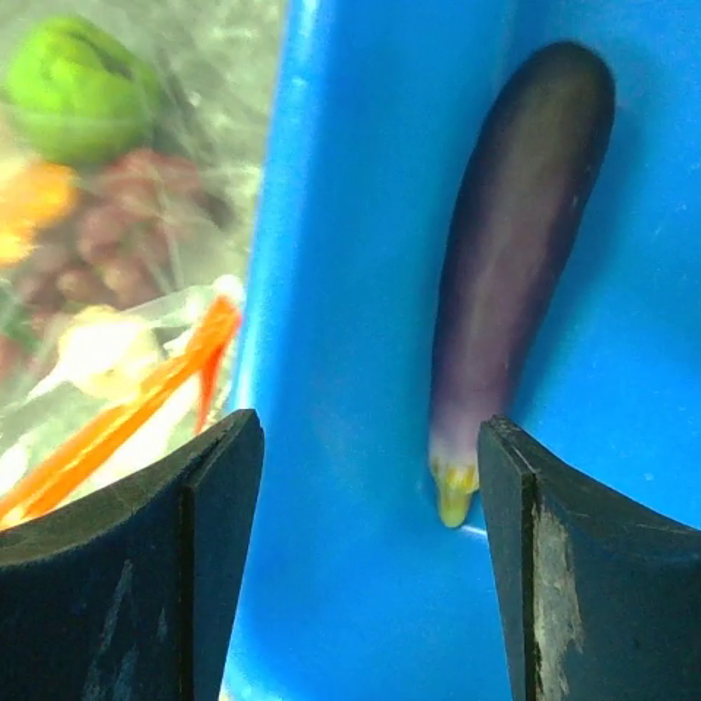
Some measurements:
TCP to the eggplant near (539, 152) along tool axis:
5 inches.
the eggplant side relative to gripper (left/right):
Right.
